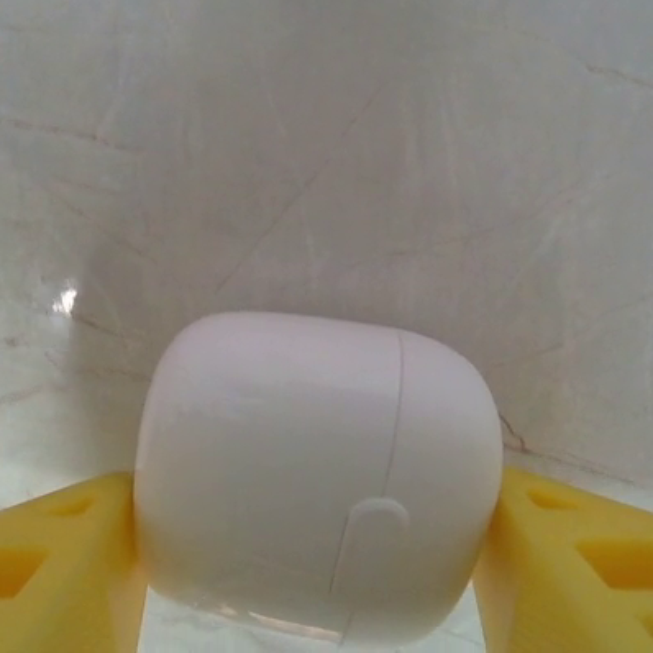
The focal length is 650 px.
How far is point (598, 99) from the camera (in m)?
0.078
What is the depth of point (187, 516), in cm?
7.5
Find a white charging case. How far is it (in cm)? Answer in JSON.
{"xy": [317, 479], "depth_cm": 7.3}
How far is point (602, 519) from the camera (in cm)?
7.3
